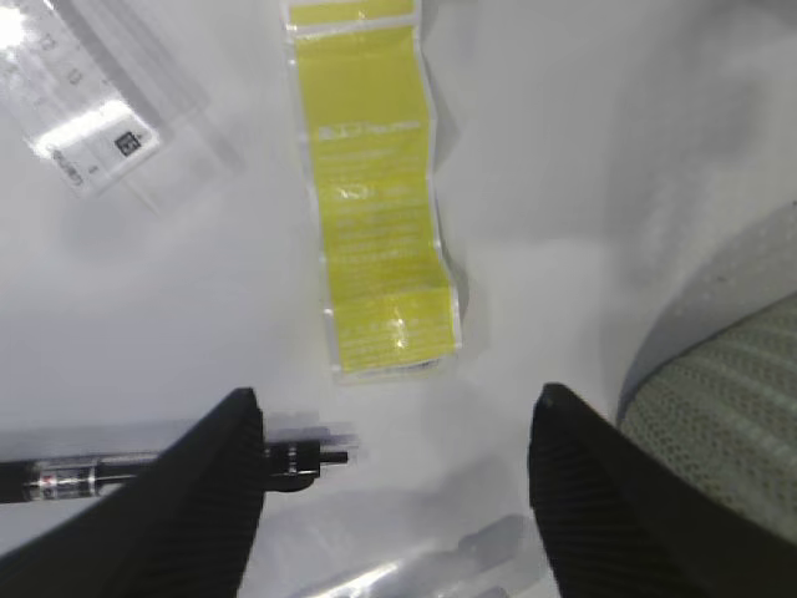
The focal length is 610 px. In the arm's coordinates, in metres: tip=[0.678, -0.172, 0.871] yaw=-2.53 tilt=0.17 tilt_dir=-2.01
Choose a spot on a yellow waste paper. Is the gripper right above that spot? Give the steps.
Yellow waste paper: at (374, 212)
Spot straight below the gripper: (363, 302)
Offset right in the picture ≈ 0.006 m
Offset up in the picture ≈ 0.020 m
Picture right, in the arm's axes = (cos(yaw), sin(yaw)) = (cos(-2.53), sin(-2.53)) = (-0.819, -0.574)
Picture up, in the arm's axes = (-sin(yaw), cos(yaw)) = (0.574, -0.819)
Move = offset right × picture right + offset up × picture up = 0.006 × (-0.819, -0.574) + 0.020 × (0.574, -0.819) = (0.007, -0.020) m
New position = tip + move = (0.678, -0.172) + (0.007, -0.020) = (0.685, -0.192) m
Length of the move = √(0.007² + (-0.020)²) = 0.021 m
Lined up (within 0.02 m)? 0.021 ≥ 0.02, so no
